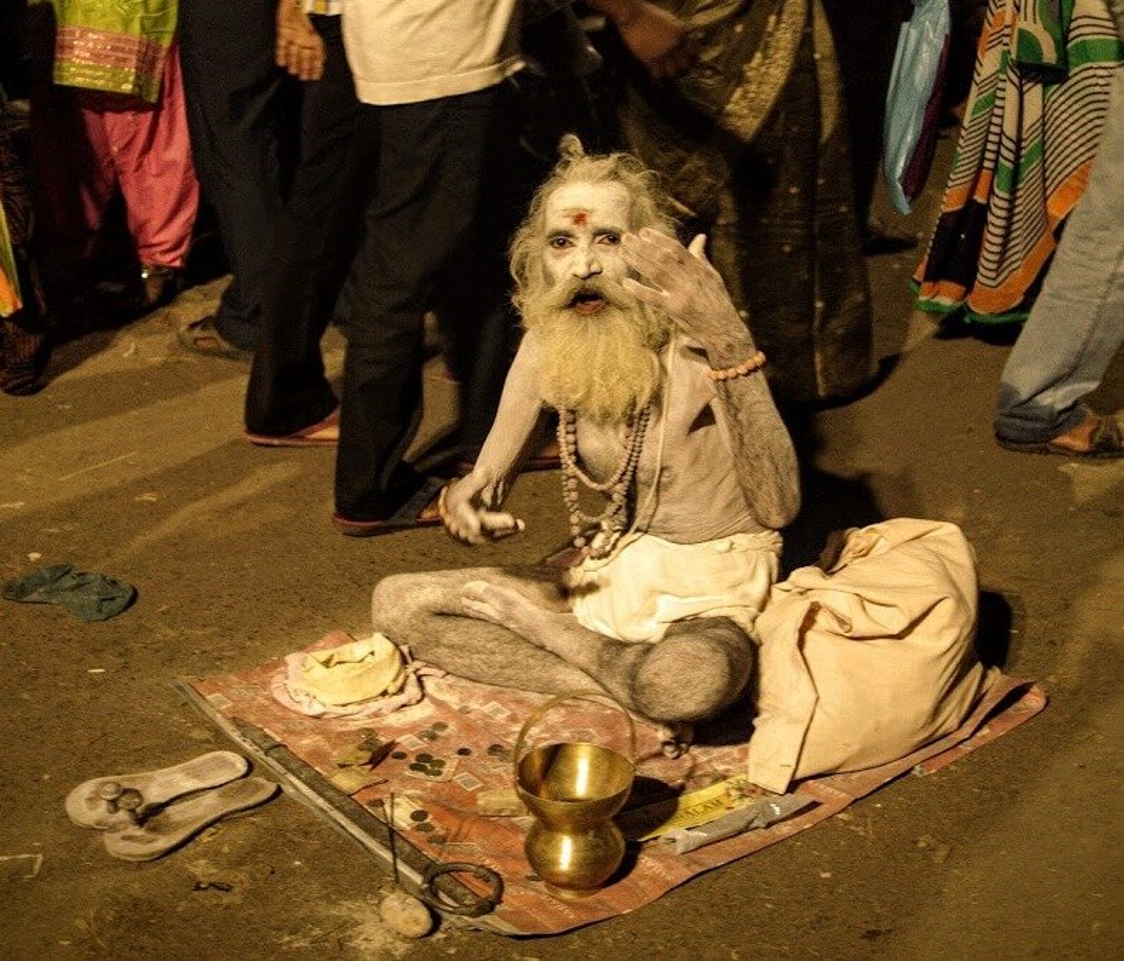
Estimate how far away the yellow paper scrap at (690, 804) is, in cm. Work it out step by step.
Edge pixels: (623, 831), (756, 789)
Actual size ≈ 31.5 cm
Apparent size = √((756 − 623)² + (831 − 789)²) = 139 px
Focal length ≈ 1630 px
Depth = focal length × actual size / apparent size = 1630 × 31.5 / 139 = 369.4 cm
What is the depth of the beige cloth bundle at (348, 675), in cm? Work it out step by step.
Edge pixels: (290, 688), (404, 654)
Actual size ≈ 29.7 cm
Apparent size = √((404 − 290)² + (688 − 654)²) = 119 px
Depth = focal length × actual size / apparent size = 1630 × 29.7 / 119 = 406.8 cm
